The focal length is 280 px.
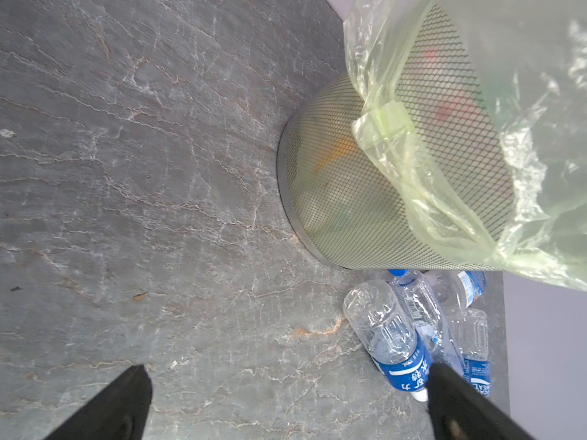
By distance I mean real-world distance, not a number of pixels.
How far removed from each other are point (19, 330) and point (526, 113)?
0.29m

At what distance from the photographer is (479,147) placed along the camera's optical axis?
0.17 metres

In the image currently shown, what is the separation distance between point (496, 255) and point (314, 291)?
0.20m

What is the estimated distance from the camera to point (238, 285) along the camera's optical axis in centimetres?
26.7

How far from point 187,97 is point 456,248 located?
255mm

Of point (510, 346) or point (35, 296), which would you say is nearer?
point (35, 296)

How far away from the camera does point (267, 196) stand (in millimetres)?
308

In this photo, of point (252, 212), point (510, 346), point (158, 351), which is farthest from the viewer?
point (510, 346)

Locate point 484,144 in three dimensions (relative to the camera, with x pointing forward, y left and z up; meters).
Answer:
(0.166, -0.109, 0.040)

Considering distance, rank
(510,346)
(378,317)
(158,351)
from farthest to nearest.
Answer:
(510,346)
(378,317)
(158,351)

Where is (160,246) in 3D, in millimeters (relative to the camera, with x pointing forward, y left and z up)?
(227, 111, -21)

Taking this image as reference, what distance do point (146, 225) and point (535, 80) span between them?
0.818 ft

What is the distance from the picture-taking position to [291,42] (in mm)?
377

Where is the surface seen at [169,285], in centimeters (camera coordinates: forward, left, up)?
(22.7, 10.4, -5.1)

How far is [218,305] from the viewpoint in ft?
0.82

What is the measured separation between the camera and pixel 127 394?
81 mm

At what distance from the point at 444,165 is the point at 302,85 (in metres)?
0.25

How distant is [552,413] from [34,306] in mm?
906

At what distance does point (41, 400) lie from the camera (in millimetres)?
167

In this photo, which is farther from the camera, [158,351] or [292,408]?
[292,408]

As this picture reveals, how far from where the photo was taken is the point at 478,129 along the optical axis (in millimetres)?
166

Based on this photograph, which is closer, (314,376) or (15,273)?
(15,273)

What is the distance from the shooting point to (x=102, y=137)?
21.4 centimetres
